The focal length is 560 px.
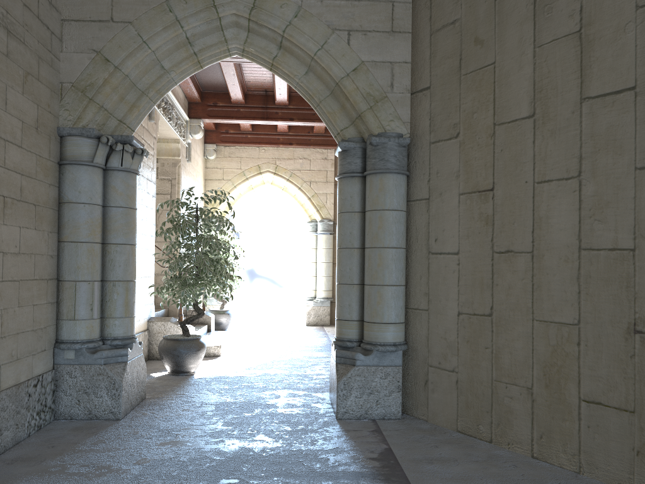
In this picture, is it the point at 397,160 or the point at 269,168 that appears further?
the point at 269,168

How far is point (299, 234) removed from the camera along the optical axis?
11.1m

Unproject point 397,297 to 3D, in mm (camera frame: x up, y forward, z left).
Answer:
(-183, 3441, -464)

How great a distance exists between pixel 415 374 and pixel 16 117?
265 centimetres

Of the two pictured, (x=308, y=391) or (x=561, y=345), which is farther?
(x=308, y=391)

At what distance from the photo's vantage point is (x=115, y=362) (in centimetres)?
339

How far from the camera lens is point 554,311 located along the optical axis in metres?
2.66

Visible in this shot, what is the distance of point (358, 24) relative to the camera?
3.45m

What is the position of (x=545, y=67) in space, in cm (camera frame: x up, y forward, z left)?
(98, 272, -109)

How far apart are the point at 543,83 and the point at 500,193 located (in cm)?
57

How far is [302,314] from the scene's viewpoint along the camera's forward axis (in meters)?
11.6

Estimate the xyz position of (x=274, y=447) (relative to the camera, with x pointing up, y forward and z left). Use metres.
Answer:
(-0.92, 2.86, 0.24)

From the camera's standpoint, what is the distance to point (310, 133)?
358 inches

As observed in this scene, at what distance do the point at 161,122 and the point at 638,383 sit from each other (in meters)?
5.42

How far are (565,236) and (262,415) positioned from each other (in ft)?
6.71

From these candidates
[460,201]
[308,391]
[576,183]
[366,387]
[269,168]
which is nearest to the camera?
[576,183]

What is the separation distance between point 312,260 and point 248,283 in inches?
83.9

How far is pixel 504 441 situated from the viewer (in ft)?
9.50

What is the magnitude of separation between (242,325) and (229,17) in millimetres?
6218

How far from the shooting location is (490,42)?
9.91 ft

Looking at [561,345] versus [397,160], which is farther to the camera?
[397,160]

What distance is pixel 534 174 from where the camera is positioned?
109 inches

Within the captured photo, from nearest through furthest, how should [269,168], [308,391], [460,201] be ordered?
[460,201]
[308,391]
[269,168]
